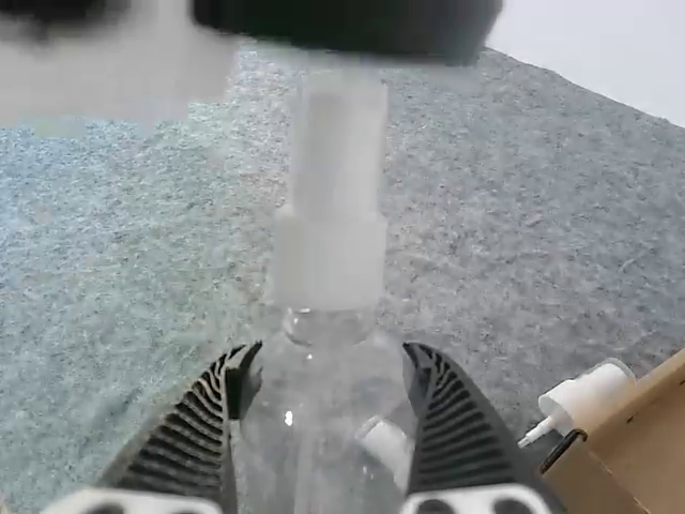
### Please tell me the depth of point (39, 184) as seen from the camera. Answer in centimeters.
around 36.0 cm

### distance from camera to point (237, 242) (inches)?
around 12.5 in

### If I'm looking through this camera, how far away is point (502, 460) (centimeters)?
around 8.3 cm

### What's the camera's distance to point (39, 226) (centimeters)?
around 32.9 cm

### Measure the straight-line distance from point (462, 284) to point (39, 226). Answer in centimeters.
around 28.5 cm

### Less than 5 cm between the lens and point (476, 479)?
no

